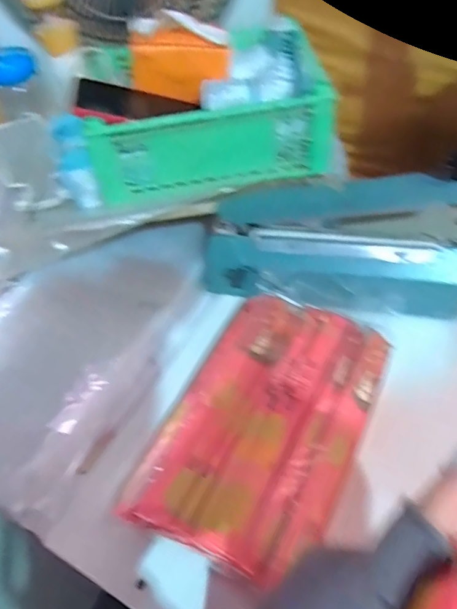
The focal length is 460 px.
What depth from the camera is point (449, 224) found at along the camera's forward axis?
1.775 ft

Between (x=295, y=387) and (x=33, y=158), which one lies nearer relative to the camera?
(x=295, y=387)

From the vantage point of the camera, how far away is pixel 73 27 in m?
0.55

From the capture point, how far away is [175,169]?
55.6 cm

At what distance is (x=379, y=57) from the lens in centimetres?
84.4

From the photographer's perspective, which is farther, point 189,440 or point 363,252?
point 363,252

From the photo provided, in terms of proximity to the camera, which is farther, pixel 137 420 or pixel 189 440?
pixel 137 420

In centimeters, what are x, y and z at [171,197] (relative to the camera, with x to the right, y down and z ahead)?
(-7.3, -13.5, 57.7)

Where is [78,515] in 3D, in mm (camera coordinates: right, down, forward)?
(-141, 199, 430)

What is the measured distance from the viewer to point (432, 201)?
1.564ft

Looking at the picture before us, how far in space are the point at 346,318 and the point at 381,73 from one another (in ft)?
1.88

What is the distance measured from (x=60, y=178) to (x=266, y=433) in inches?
14.88

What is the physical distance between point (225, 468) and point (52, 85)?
1.669 ft

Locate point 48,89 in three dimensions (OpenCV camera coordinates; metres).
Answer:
(-0.229, -0.274, 0.583)

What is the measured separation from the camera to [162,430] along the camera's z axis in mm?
467

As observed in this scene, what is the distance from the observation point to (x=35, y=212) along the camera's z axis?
55.7cm

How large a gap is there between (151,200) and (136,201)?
1.9cm

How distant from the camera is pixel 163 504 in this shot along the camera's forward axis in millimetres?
396

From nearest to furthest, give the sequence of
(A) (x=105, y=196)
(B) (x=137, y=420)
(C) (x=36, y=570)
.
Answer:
(B) (x=137, y=420) < (A) (x=105, y=196) < (C) (x=36, y=570)

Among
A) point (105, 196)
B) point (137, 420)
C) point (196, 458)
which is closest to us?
point (196, 458)

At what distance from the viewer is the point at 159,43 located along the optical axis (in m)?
0.53

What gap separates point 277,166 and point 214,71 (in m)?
0.14

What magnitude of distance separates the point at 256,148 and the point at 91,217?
0.720ft
